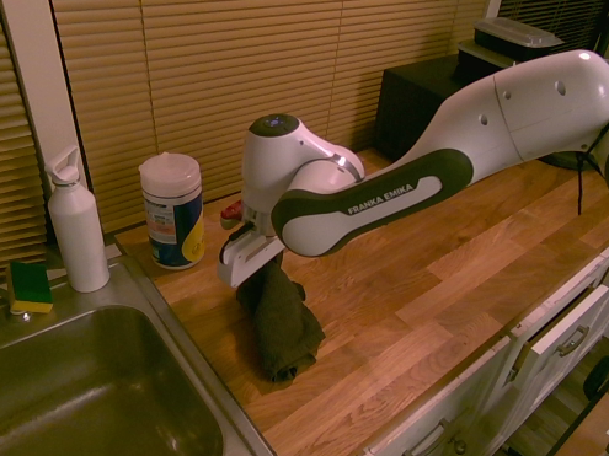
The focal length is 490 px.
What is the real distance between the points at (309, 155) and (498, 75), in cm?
26.1
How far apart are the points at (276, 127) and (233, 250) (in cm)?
19.9
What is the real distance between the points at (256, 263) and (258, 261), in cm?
0.6
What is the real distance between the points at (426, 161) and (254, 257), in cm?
34.3
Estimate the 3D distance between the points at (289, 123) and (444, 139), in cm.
22.3
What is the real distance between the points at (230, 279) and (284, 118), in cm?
26.4
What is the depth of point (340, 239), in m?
0.616
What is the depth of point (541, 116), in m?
0.518
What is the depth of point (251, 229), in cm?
76.0
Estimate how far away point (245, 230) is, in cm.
74.4
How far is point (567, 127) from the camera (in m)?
0.519
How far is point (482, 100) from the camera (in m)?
0.548
